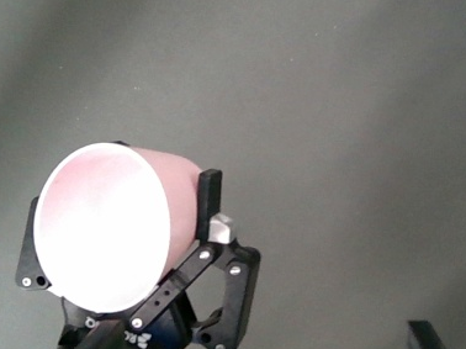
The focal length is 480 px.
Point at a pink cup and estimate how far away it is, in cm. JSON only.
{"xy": [116, 213], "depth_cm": 26.4}
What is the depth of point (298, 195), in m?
0.643
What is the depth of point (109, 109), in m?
0.638
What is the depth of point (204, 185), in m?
0.259
